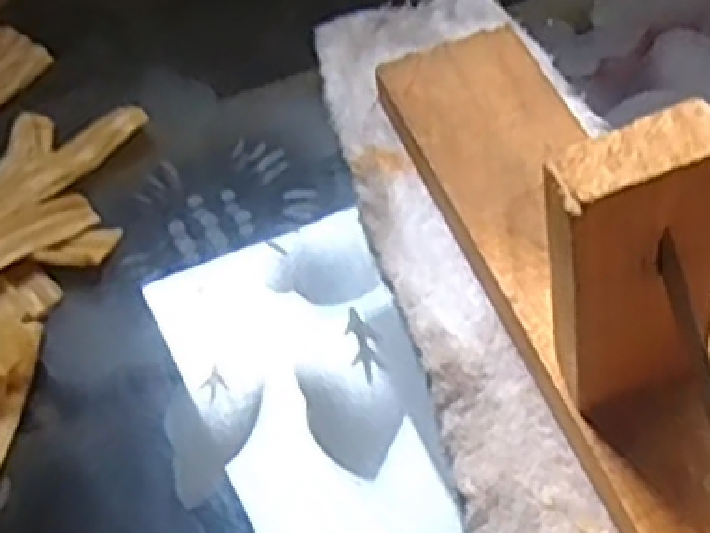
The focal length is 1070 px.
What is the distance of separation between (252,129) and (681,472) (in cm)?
22.8

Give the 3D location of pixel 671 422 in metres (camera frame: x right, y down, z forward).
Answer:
(0.094, 0.046, 0.311)

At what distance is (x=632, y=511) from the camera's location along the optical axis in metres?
0.298

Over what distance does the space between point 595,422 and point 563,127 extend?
0.122 meters

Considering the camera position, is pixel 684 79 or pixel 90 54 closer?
pixel 684 79

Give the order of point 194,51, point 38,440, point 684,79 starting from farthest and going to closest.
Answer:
1. point 194,51
2. point 684,79
3. point 38,440

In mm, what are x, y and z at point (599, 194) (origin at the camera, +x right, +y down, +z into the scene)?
(56, -17, 243)

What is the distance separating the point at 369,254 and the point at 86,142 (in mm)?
130

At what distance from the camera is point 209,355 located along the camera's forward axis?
14.84 inches

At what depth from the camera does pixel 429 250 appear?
1.259 ft

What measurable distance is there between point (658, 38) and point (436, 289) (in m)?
0.161

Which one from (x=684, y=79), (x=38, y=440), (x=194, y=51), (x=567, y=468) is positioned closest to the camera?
(x=567, y=468)

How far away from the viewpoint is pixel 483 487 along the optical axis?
324 mm

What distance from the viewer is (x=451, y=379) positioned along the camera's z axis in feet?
1.141

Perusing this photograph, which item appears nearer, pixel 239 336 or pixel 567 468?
pixel 567 468

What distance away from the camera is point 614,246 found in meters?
0.258

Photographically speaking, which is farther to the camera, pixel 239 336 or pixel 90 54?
pixel 90 54

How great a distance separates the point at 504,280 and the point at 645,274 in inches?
3.29

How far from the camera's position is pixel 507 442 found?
33.6 centimetres

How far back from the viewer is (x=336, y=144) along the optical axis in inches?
16.92

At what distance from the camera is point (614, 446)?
0.311m

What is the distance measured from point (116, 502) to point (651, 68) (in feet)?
0.878

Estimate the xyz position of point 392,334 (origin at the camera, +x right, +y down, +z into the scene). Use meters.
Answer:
(0.013, 0.024, 0.374)
